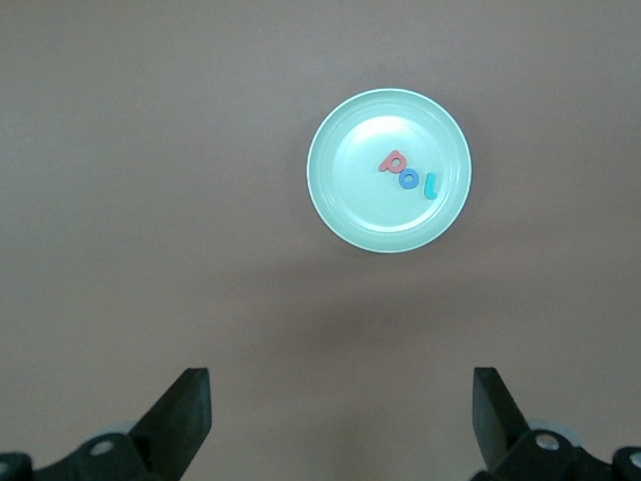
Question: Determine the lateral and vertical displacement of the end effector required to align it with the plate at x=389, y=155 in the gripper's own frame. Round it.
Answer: 3 centimetres to the right / 9 centimetres up

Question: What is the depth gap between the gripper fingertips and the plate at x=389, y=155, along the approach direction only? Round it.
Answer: 40 centimetres

